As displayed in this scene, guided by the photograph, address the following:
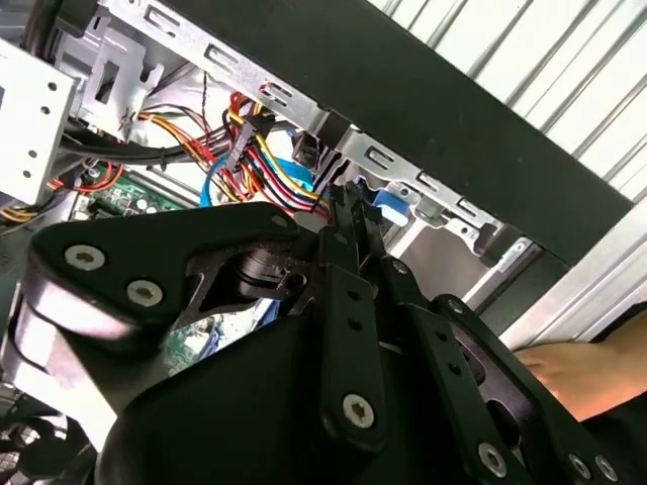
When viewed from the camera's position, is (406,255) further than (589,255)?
No

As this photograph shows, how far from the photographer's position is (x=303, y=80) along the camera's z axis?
14.2 centimetres

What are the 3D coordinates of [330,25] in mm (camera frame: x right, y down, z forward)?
(3, -72, 134)

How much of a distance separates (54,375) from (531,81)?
35.4 centimetres

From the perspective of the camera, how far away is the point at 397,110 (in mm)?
147

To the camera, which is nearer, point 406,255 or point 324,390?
point 324,390

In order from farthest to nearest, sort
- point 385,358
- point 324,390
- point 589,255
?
point 589,255 → point 385,358 → point 324,390

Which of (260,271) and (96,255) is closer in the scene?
(96,255)

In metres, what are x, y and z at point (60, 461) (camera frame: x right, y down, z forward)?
(-0.226, 0.191, 0.341)

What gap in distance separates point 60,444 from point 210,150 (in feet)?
1.00

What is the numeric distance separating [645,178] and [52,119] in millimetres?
438

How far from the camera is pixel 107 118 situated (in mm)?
256

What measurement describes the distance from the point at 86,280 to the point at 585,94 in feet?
1.23

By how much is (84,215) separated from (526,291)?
0.31 meters

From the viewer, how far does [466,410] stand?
7.3 cm

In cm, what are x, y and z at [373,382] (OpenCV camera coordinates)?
(0.9, 2.5, 7.0)

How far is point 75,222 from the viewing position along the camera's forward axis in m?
0.07

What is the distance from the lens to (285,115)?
0.15m

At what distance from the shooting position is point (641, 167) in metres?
0.34

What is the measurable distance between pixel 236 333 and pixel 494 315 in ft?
0.90

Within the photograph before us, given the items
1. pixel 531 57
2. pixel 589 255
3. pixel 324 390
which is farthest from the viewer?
pixel 589 255

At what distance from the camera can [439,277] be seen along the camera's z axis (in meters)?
0.26

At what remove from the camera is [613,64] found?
307 mm
